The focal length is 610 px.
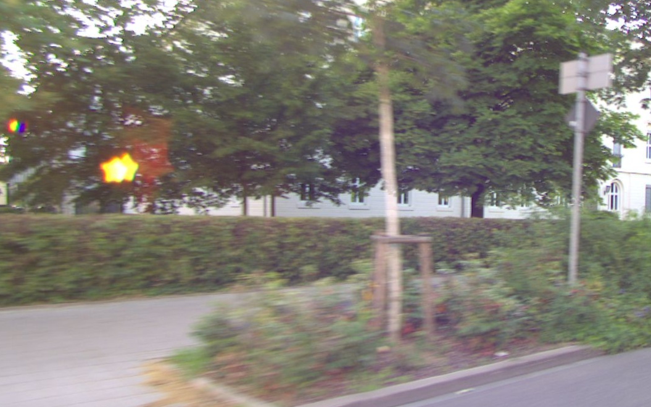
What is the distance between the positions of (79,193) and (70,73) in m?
3.74

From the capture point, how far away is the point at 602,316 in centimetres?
703

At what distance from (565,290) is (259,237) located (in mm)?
5989

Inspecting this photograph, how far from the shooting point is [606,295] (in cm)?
750

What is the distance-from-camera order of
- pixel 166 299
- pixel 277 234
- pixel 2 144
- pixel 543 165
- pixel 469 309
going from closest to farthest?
pixel 469 309 → pixel 166 299 → pixel 277 234 → pixel 543 165 → pixel 2 144

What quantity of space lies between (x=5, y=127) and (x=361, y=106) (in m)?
9.68

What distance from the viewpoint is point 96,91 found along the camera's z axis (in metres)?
20.2

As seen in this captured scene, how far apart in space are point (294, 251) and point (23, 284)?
462cm

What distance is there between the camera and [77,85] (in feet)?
66.3

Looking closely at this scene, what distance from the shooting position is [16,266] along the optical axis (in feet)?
31.4

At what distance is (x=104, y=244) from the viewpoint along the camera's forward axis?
32.6ft

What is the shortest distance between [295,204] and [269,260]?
63.2 ft

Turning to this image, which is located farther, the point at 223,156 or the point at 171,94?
the point at 171,94

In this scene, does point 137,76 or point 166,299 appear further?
point 137,76

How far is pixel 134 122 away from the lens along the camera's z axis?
1982 cm

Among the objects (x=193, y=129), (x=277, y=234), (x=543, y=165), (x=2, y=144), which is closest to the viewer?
(x=277, y=234)

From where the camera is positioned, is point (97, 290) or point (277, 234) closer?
point (97, 290)

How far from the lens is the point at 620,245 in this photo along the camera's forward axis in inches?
349

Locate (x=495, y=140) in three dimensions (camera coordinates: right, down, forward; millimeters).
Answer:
(4783, -1713, 16839)

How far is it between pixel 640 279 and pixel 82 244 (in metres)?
8.18

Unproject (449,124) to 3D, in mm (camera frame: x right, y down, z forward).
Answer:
(3729, -2292, 18060)

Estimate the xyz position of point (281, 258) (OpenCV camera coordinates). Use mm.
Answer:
(-799, 1003, 11712)

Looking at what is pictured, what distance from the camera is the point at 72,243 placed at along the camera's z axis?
1034 cm
